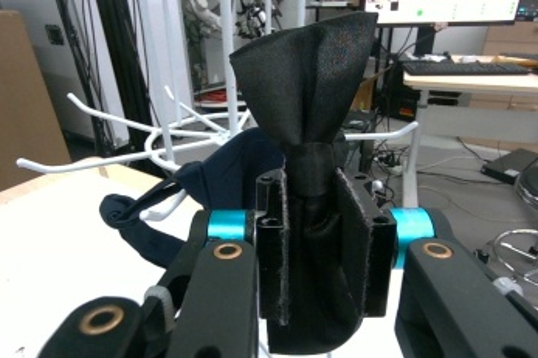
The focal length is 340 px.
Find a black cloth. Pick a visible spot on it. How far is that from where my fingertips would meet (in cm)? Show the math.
Where the fingertips would meet: at (302, 205), depth: about 11.2 cm
Black cloth: at (300, 67), depth: about 9.1 cm
Forward = object depth - fingertip depth = 9.1 - 11.2 = -2.1 cm
Right of the fingertips: about -0.2 cm
Down from the fingertips: about -3.8 cm
Total distance = sqrt(forward^2 + right^2 + down^2) = sqrt((-2.1)^2 + (-0.2)^2 + (-3.8)^2) = 4.3 cm
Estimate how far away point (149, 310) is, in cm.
6.0
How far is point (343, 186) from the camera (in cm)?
9.4
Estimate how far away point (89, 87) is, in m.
1.23
